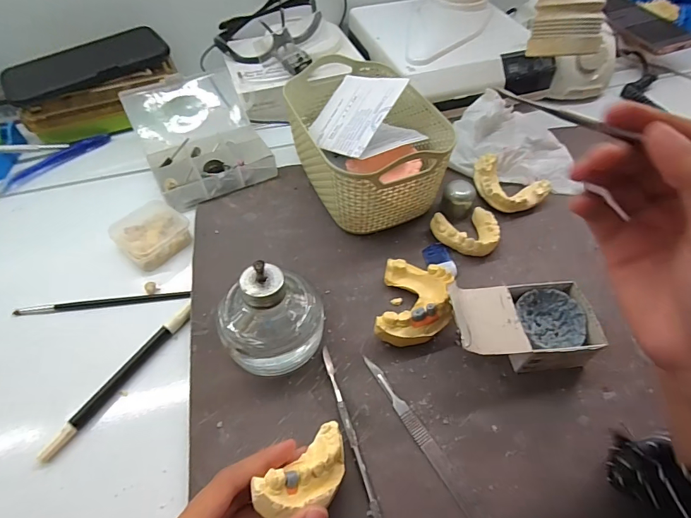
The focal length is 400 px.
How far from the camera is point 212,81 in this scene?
458 mm

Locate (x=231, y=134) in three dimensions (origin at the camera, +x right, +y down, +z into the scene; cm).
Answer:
(-12.5, -13.7, 43.8)

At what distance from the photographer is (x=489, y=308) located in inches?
11.35

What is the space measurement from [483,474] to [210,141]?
39.7 cm

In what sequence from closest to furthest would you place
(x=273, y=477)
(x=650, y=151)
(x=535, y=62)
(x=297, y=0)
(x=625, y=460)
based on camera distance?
(x=650, y=151) → (x=273, y=477) → (x=625, y=460) → (x=535, y=62) → (x=297, y=0)

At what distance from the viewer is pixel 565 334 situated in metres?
0.30

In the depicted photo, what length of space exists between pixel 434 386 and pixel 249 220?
22.7 cm

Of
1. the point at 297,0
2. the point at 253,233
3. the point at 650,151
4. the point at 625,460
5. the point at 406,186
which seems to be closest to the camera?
the point at 650,151

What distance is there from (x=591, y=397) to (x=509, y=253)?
0.435 feet

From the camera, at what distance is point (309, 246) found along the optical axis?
0.37 m

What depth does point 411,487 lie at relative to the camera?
0.819 ft

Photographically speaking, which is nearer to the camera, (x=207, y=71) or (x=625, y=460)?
(x=625, y=460)

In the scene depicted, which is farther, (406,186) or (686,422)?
(406,186)

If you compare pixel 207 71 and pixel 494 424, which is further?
pixel 207 71

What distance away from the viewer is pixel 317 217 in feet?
1.28

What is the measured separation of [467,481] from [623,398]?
132 mm

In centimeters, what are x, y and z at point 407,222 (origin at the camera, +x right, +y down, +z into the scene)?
(5.9, -3.5, 37.6)

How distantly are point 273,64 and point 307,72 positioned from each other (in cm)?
10.7

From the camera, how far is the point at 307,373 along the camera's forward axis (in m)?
0.29

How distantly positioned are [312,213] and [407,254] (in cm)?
10.2

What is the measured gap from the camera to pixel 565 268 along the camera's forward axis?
0.35 m

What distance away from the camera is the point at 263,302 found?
0.26 m

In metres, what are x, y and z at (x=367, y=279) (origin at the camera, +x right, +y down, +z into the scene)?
(0.020, 0.018, 0.346)
